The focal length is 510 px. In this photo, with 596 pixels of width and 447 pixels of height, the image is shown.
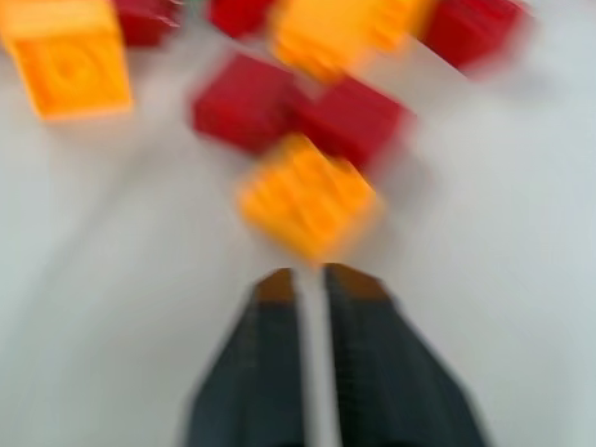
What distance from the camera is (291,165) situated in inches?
6.12

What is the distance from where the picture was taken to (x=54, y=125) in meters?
0.17

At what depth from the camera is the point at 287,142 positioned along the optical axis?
0.566 feet

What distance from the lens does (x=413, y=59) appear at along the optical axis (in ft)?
0.72

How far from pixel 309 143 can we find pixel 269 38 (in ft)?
0.21

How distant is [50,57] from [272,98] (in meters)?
0.07

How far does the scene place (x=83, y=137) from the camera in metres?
0.17

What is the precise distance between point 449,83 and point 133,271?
0.493ft

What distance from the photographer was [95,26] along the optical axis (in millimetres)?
157

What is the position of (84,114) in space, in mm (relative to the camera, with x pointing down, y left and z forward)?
(-38, 75, 177)

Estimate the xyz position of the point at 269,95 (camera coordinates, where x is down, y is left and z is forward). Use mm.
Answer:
(-42, 9, 169)

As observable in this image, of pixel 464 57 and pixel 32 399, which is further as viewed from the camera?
pixel 464 57

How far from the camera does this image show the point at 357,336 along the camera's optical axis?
0.238ft

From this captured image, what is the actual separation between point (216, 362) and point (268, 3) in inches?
6.59

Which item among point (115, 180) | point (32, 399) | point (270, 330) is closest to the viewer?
point (270, 330)

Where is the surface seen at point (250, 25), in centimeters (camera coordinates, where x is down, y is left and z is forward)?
(-7.9, 1.9, 20.5)

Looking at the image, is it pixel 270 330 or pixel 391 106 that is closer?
pixel 270 330

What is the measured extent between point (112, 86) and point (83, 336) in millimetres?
88

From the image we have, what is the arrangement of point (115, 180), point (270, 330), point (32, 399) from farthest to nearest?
point (115, 180) > point (32, 399) > point (270, 330)

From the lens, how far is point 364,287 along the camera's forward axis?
8.5 centimetres

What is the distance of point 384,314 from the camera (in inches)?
3.05

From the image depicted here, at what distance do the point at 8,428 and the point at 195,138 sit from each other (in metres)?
0.10
